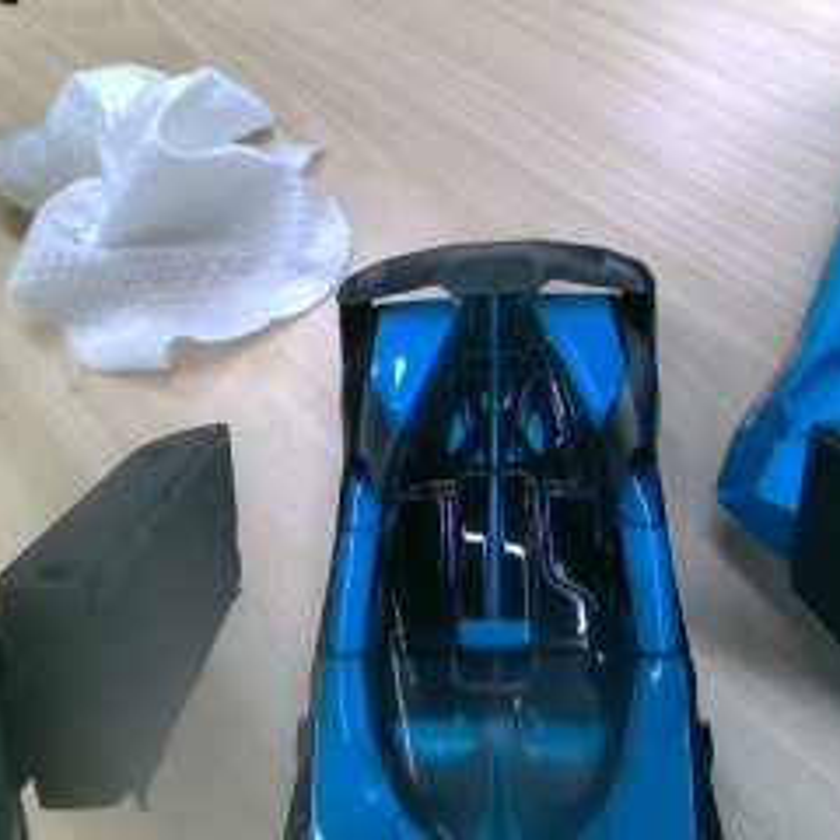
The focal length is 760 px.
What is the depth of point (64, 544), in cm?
6.9
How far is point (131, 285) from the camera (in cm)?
21.0
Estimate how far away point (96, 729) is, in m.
0.066
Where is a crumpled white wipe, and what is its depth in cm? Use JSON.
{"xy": [169, 215], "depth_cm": 20.4}
